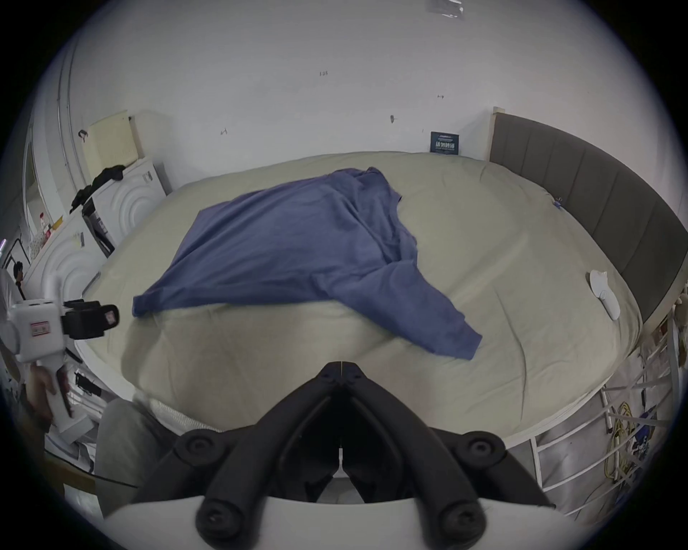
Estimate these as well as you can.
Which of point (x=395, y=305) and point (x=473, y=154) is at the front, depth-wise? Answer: point (x=395, y=305)
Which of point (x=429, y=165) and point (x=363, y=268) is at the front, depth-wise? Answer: point (x=363, y=268)
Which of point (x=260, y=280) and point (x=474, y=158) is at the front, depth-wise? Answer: point (x=260, y=280)
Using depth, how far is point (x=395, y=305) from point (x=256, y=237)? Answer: 328 mm
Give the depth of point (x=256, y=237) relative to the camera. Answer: 413 mm
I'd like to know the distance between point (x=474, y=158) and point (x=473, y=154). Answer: 27 mm
